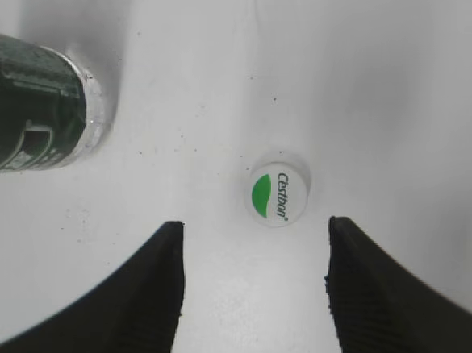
How far apart are the fingertips and the cap located at x=278, y=195? Answer in a sentence.
The separation between the fingertips and the cap located at x=278, y=195 measures 6.8 centimetres.
